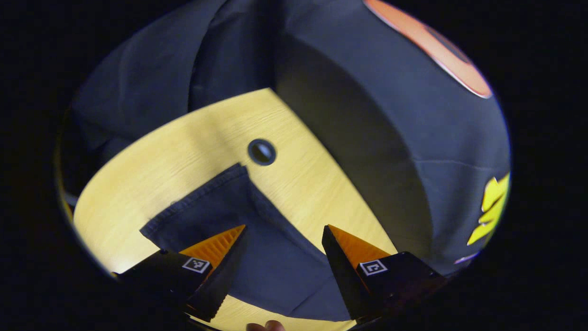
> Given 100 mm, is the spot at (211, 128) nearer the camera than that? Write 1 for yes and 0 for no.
0
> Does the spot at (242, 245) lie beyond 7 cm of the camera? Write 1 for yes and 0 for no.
1
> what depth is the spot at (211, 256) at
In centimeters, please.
Approx. 7.7 cm.
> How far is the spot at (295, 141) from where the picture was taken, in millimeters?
Approx. 284 mm.
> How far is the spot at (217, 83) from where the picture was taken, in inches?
Approx. 14.0 in.
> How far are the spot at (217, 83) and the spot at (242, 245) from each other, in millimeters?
Approx. 476 mm.
